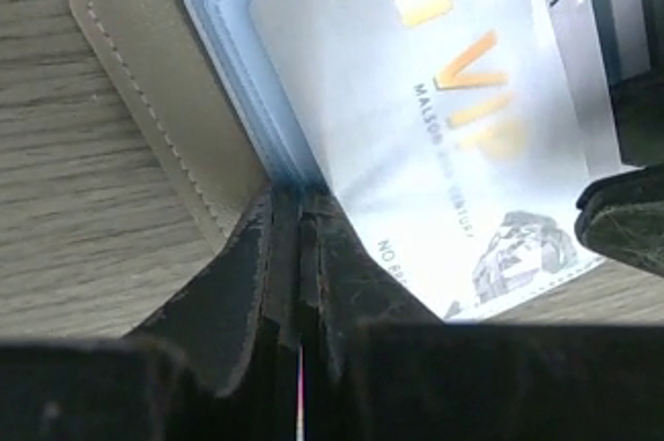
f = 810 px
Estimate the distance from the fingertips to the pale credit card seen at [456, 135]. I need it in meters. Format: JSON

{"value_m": 0.032}

